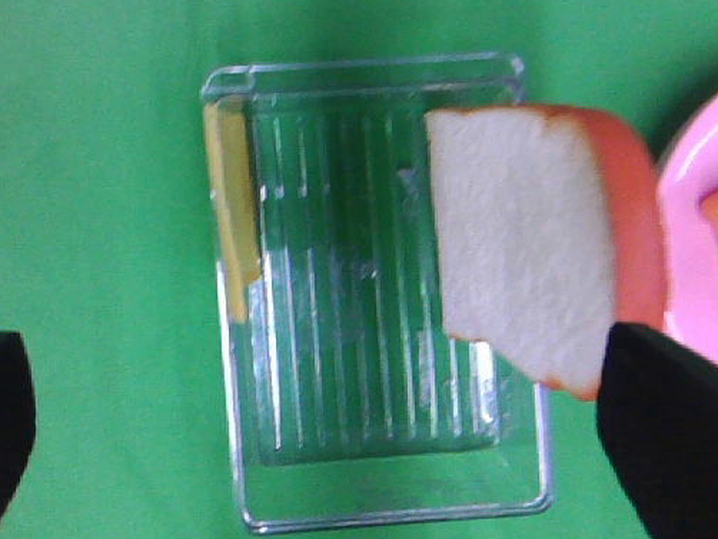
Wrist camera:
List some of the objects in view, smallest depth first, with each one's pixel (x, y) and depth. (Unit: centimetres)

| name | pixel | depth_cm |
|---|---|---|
| bread slice | [549, 230] | 24.1 |
| clear plastic tray | [349, 401] | 34.3 |

